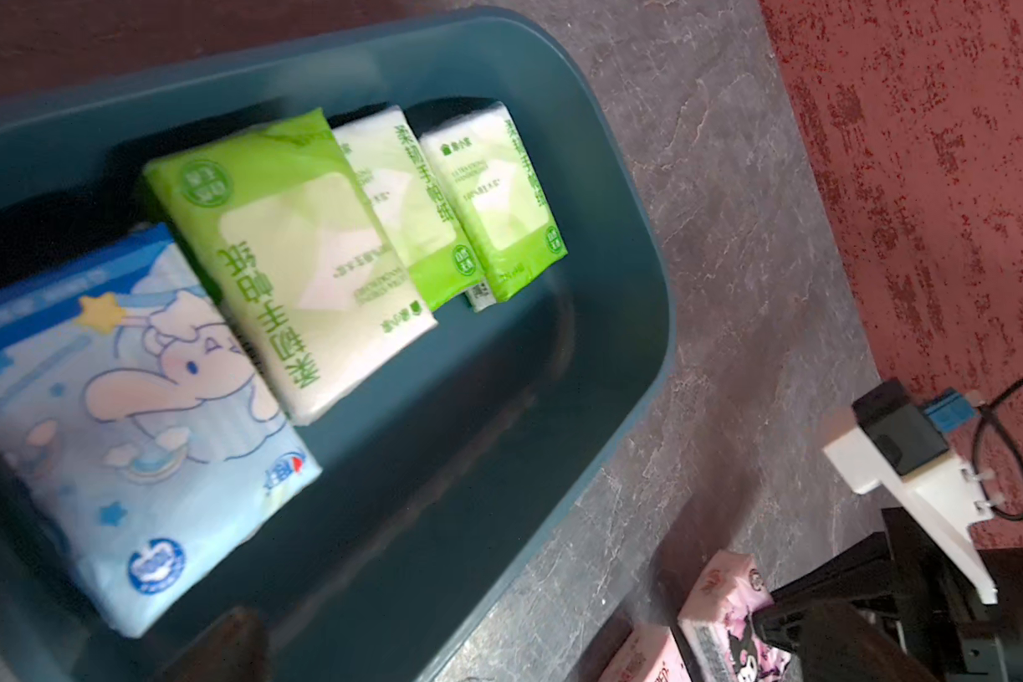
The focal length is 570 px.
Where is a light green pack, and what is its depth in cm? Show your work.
Location: (261, 198)
Endpoints: (221, 297), (369, 207)
Apparent size = √((369 − 221)² + (297 − 207)²) = 173 px
True size ≈ 4.8 cm
Distance = focal length × true size ÷ apparent size = 570 × 4.8 ÷ 173 = 15.8 cm
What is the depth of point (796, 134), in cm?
58.0
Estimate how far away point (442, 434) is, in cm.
24.5
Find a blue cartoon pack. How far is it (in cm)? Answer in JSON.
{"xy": [99, 372], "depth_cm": 12.3}
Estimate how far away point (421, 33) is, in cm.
19.6
